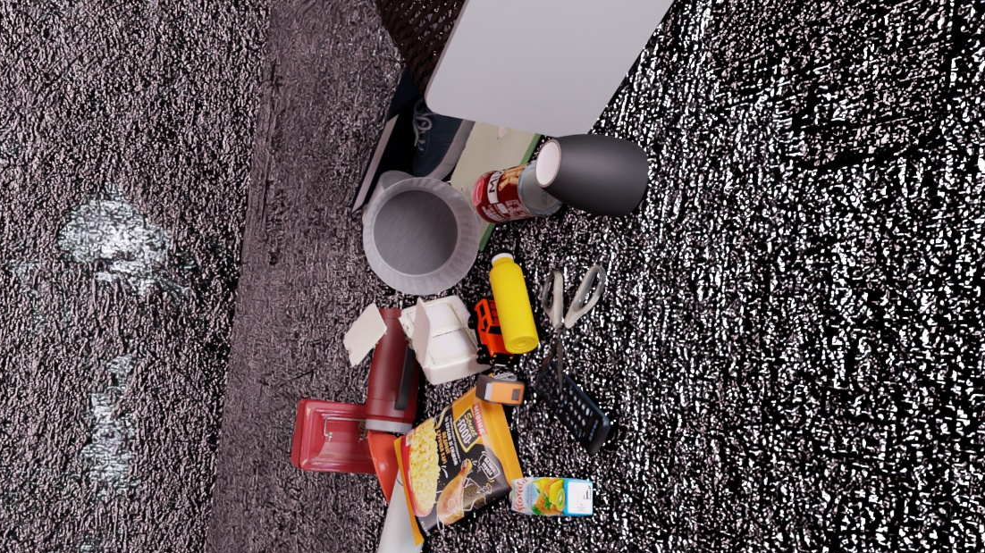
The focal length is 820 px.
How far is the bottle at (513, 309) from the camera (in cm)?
106.1
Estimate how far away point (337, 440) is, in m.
1.42
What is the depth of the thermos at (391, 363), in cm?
134.2
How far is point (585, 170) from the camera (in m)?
0.85
